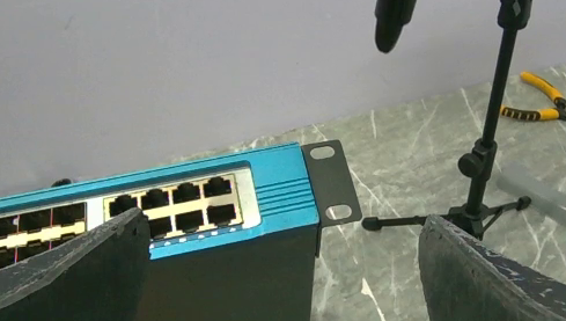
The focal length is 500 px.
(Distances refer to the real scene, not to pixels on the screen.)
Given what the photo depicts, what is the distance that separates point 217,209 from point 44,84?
0.469 metres

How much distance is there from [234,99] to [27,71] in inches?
9.76

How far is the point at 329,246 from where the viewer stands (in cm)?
56.3

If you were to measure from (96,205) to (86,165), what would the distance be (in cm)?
49.1

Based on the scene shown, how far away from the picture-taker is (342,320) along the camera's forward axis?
0.494 metres

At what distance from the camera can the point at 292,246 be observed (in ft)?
0.757

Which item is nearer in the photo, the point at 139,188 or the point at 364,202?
the point at 139,188

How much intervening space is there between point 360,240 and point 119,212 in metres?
0.380

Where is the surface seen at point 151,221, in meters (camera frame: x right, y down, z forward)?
(-0.057, 0.027, 0.219)

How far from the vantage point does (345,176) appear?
231 mm

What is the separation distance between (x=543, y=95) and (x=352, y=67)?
0.297 meters

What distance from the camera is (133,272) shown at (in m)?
0.135

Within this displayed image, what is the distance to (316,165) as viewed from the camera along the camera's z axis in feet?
0.765

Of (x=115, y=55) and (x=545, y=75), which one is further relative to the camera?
(x=545, y=75)

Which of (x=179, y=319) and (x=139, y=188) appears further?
(x=179, y=319)

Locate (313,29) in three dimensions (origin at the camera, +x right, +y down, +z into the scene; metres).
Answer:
(0.039, -0.168, 0.643)

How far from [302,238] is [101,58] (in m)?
0.461

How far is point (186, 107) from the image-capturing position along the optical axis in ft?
2.185

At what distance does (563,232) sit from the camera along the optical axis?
0.543 m

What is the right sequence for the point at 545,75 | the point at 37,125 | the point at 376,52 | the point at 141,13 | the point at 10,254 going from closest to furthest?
1. the point at 10,254
2. the point at 141,13
3. the point at 37,125
4. the point at 376,52
5. the point at 545,75

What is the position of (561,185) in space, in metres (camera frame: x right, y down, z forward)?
(0.343, 0.031, 0.596)

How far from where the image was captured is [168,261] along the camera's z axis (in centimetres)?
21.5

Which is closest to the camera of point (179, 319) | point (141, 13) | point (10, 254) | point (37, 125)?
point (10, 254)
